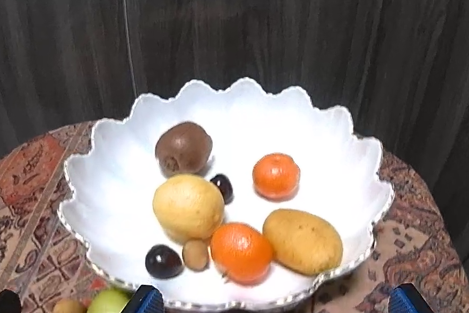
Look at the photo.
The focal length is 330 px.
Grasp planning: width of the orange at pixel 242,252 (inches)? The orange at pixel 242,252: about 1.9 in.
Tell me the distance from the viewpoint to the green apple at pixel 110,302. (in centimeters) That's 18.9 cm.
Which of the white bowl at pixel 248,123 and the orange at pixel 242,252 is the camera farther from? Probably the white bowl.
